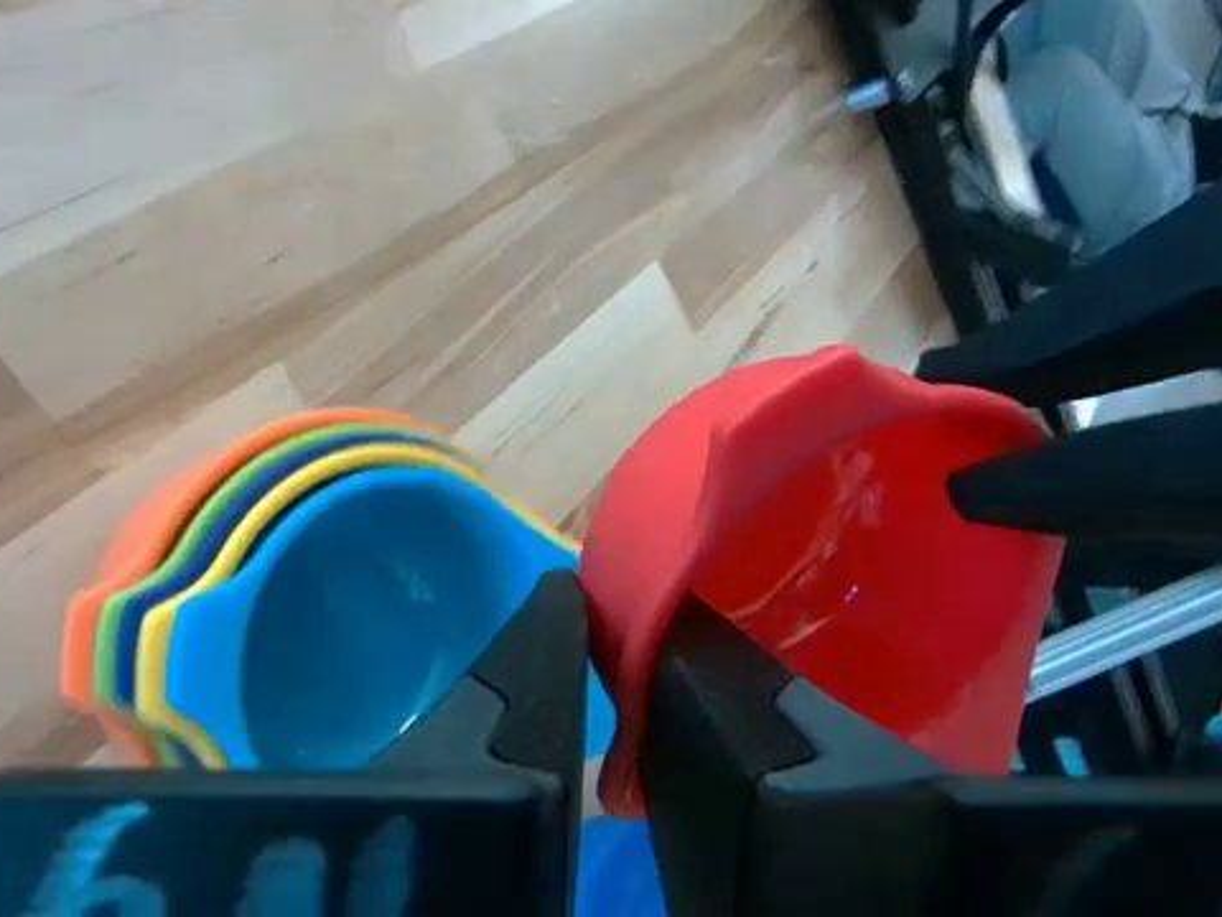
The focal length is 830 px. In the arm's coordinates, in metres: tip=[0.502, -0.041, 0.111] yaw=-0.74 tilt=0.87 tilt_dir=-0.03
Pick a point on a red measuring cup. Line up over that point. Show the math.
Red measuring cup: at (815, 592)
Going straight down, the gripper lands at: (361, 610)
Gap right in the image: about 0.036 m
Gap up in the image: about 0.003 m
Image right, in the arm's axes = (cos(yaw), sin(yaw)) = (cos(-0.74), sin(-0.74)) = (0.738, -0.674)
Image up, in the arm's axes = (-sin(yaw), cos(yaw)) = (0.674, 0.738)
Move = gap right * image right + gap up * image up = 0.036 * (0.738, -0.674) + 0.003 * (0.674, 0.738) = (0.029, -0.022) m
Goal = tip + move = (0.502, -0.041) + (0.029, -0.022) = (0.531, -0.063) m
Distance to move = sqrt(0.029^2 + (-0.022)^2) = 0.036 m
Lined up before the move (within 0.02 m)? 0.036 >= 0.02, so no
